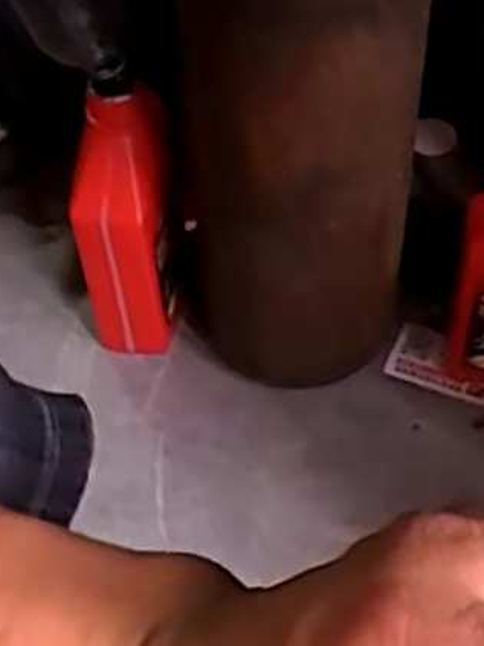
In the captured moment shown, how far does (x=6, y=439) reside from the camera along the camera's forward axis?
388 mm

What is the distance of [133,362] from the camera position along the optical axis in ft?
2.833

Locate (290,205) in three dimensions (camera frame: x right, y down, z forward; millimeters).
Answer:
(30, -73, 652)

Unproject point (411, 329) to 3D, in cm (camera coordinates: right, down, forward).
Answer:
(13.9, 0.5, 86.6)

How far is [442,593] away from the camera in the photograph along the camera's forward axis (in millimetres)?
207

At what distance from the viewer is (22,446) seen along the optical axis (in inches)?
15.38

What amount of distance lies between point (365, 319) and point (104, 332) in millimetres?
218

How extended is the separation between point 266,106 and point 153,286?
0.801 ft

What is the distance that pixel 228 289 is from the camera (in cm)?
74.1

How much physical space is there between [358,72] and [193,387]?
33.7 centimetres

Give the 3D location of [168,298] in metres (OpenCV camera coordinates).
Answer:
(-0.057, -0.020, 0.850)

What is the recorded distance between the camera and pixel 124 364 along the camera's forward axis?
0.864 metres

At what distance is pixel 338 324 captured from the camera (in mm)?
754

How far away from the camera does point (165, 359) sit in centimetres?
86.2

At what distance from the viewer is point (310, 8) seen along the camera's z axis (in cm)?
55.0
